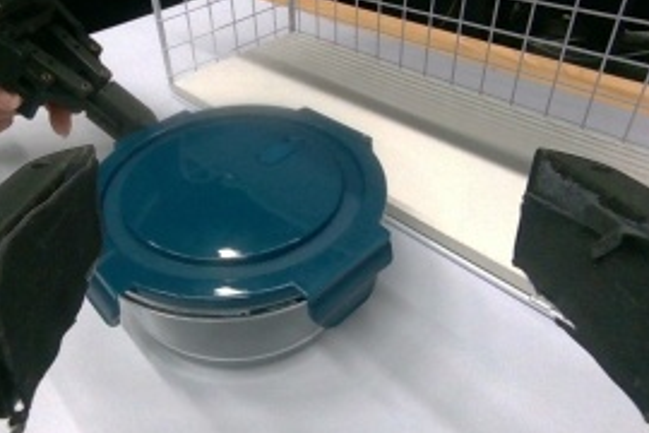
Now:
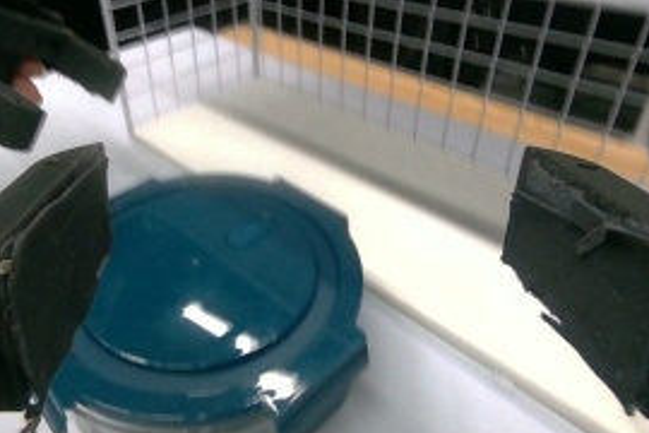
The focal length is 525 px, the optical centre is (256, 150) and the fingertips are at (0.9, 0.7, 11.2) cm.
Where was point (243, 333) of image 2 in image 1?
[273, 233]
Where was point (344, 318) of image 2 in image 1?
[369, 220]
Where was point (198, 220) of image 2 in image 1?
[229, 143]
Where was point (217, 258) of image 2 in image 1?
[246, 175]
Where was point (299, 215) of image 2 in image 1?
[326, 137]
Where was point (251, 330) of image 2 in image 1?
[280, 231]
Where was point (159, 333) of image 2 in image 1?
[195, 234]
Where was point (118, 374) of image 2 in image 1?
[163, 265]
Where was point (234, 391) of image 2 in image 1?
[266, 279]
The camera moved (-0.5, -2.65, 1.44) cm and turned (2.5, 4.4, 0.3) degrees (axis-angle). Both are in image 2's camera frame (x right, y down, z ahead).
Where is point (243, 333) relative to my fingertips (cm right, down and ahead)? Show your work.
In image 1: (273, 233)
Lens distortion: small
Without the rotation = (273, 233) rotated by (-2.5, -4.4, -0.3) degrees = (233, 257)
Parallax in y = 257 - 333 = -76 px
Pixels from centre = 257 - 150 = 107 px
Depth = (focal length · move down - pixels from centre · move ahead) / parallax = (525 · (-2.65) - 107 · 1.44) / (-76) = (-1391.25 - 154.08) / (-76) = -1545.33 / (-76) = 20.3 cm
Right of the camera = (x - centre x) · depth / focal length = (243 - 256) · 20.3 / 525 = -0.5 cm
Down from the camera = (y - centre y) · depth / focal length = (333 - 150) · 20.3 / 525 = 7.1 cm
Offset = (right, down, depth) - fingertips = (-0.5, 7.1, 20.3) - (0.9, 0.7, 11.2) = (-1.4, 6.4, 9.1) cm
If I closed now, would that point be between the fingertips? no
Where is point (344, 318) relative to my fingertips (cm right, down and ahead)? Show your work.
In image 1: (369, 220)
Lens distortion: small
Without the rotation = (369, 220) rotated by (-2.5, -4.4, -0.3) degrees = (328, 242)
Parallax in y = 242 - 318 = -76 px
Pixels from centre = 242 - 150 = 92 px
Depth = (focal length · move down - pixels from centre · move ahead) / parallax = (525 · (-2.65) - 92 · 1.44) / (-76) = (-1391.25 - 132.48) / (-76) = -1523.73 / (-76) = 20.0 cm
Right of the camera = (x - centre x) · depth / focal length = (344 - 256) · 20.0 / 525 = 3.4 cm
Down from the camera = (y - centre y) · depth / focal length = (318 - 150) · 20.0 / 525 = 6.4 cm
Offset = (right, down, depth) - fingertips = (3.4, 6.4, 20.0) - (0.9, 0.7, 11.2) = (2.5, 5.7, 8.8) cm
If I closed now, would that point be between the fingertips? no
